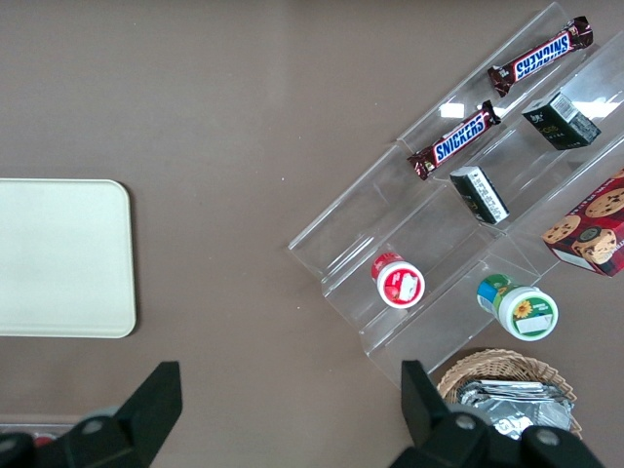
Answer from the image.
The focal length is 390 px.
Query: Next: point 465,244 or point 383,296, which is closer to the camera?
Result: Point 383,296
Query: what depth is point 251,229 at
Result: 61.1 cm
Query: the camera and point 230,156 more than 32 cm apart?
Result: Yes
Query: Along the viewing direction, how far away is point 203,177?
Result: 60.1 cm
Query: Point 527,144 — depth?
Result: 58.1 cm
